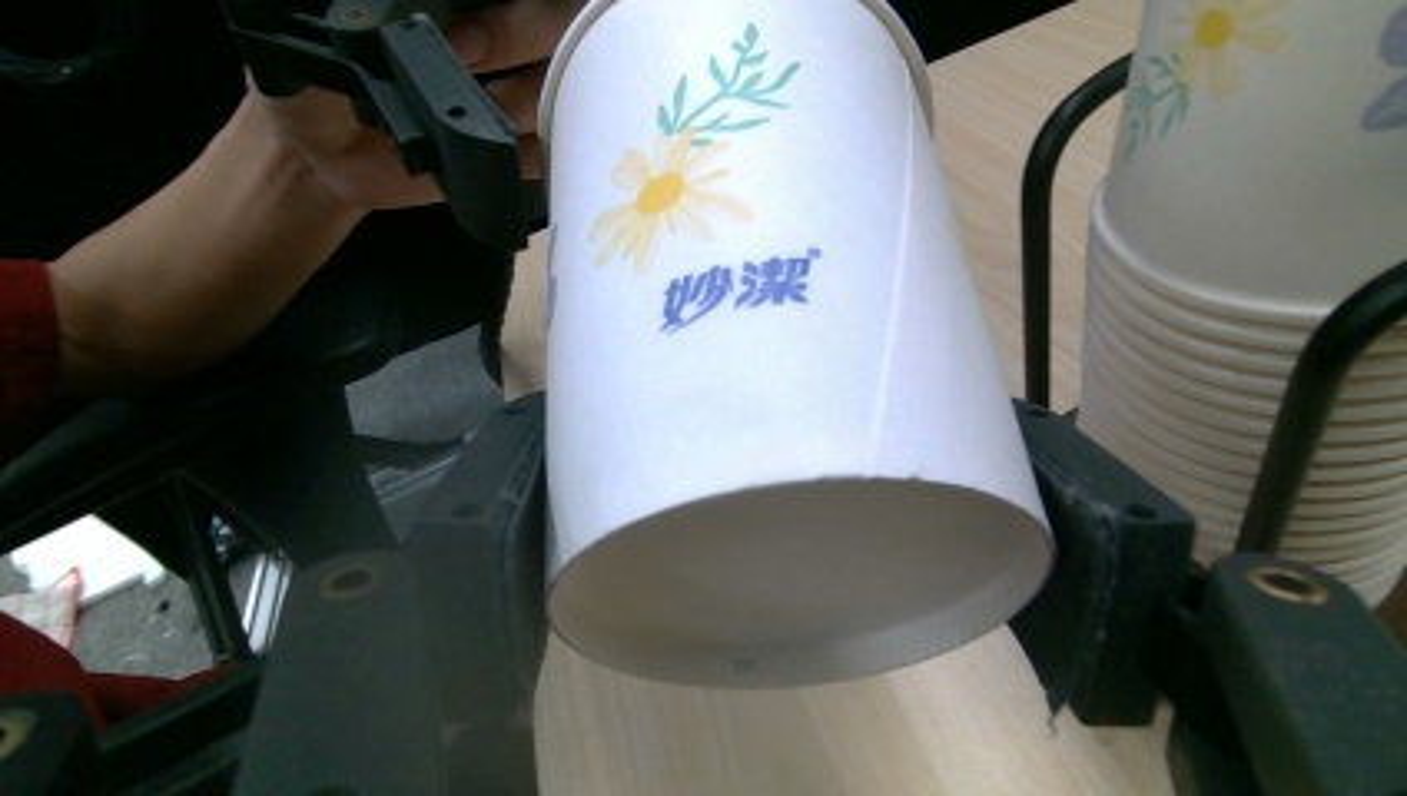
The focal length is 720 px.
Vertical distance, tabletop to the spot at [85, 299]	0.096m
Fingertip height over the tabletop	0.126m
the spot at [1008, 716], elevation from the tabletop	0.000m
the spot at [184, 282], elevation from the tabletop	0.093m
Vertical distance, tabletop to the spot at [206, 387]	0.030m
